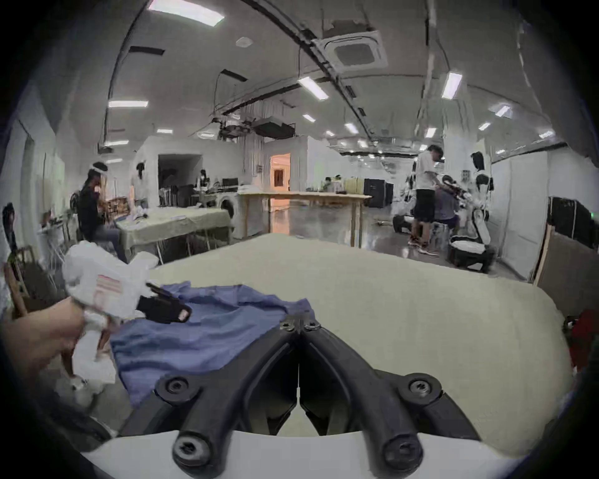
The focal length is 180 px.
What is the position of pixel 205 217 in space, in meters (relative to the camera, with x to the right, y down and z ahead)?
(-0.993, -0.235, 1.692)

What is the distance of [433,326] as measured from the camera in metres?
0.372

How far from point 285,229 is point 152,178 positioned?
5.328 m

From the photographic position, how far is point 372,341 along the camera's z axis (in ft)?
1.189

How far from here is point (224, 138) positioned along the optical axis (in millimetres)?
6489

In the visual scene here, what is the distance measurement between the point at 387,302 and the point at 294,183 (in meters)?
7.317

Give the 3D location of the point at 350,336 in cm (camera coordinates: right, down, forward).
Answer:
(12.5, 24.1, 38.5)

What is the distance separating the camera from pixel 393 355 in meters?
0.310

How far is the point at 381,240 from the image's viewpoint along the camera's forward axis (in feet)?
9.331

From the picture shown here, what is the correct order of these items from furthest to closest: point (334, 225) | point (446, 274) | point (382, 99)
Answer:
point (382, 99), point (334, 225), point (446, 274)

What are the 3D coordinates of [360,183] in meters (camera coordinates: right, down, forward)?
(2.710, -2.501, 7.371)

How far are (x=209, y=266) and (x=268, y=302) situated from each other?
433 millimetres

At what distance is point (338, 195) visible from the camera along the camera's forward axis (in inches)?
69.53

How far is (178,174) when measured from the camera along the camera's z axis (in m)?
5.569

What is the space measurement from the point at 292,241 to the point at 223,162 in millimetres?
7303

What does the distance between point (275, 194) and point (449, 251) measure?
97.19 inches

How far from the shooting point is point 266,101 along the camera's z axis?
6376mm

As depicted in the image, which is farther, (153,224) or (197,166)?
(197,166)

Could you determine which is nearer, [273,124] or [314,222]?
[314,222]

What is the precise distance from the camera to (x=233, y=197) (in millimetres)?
2529

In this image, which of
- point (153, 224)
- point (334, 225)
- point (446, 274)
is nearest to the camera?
point (446, 274)

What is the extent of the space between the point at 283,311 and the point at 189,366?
0.284 m

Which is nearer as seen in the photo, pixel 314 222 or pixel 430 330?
pixel 430 330
